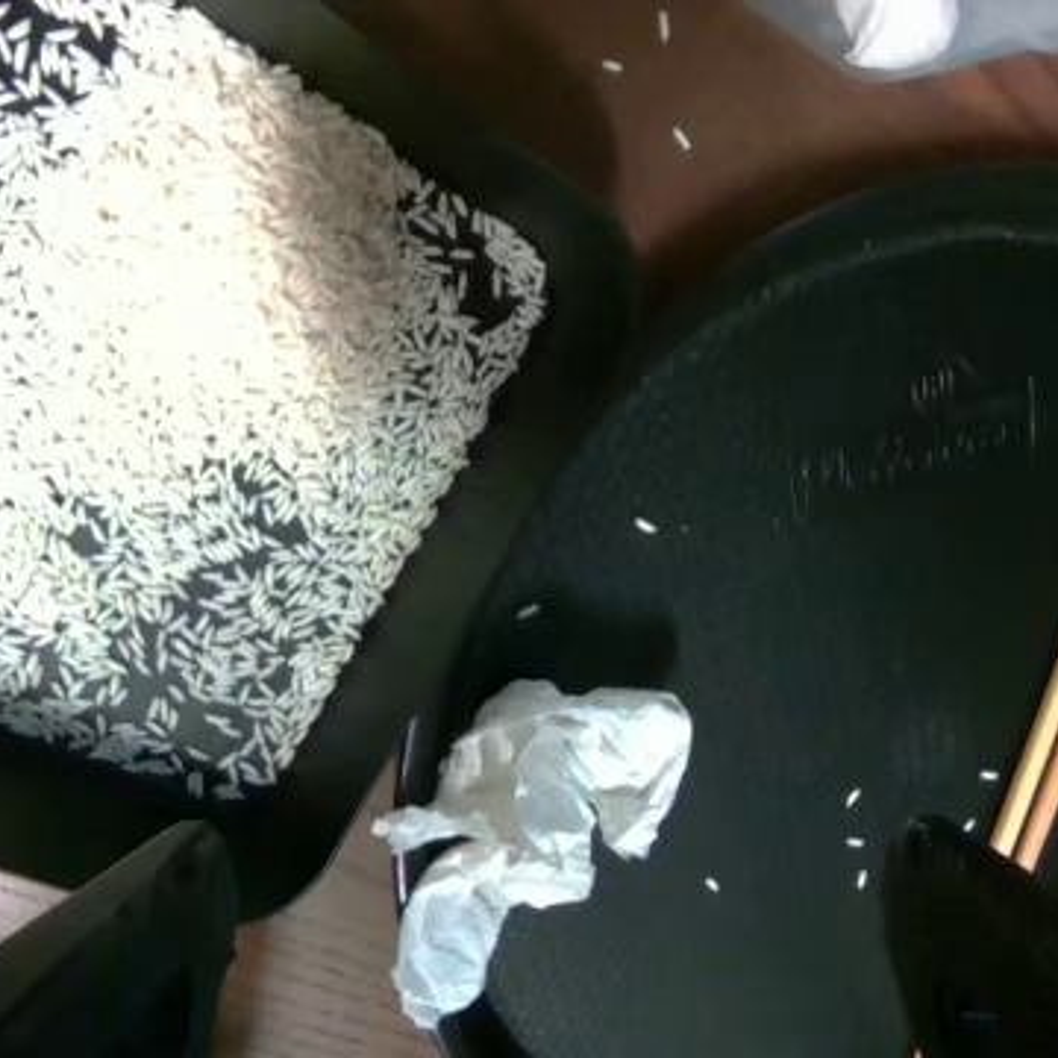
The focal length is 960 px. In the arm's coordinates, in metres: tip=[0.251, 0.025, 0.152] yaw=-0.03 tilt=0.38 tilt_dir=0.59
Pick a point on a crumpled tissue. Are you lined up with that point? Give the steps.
Crumpled tissue: pixel (542, 809)
Spot straight below the gripper: (361, 520)
Gap right in the picture: about 0.037 m
Gap up in the picture: about -0.066 m
Picture right, in the arm's axes = (cos(yaw), sin(yaw)) = (cos(-0.03), sin(-0.03)) = (1.000, -0.030)
Picture up, in the arm's axes = (-sin(yaw), cos(yaw)) = (0.030, 1.000)
Move = gap right * picture right + gap up * picture up = 0.037 * (1.000, -0.030) + (-0.066) * (0.030, 1.000) = (0.035, -0.067) m
Target = tip + move = (0.251, 0.025) + (0.035, -0.067) = (0.286, -0.042) m
Length of the move = sqrt(0.035^2 + (-0.067)^2) = 0.076 m
Lined up (within 0.02 m)? 0.076 >= 0.02, so no
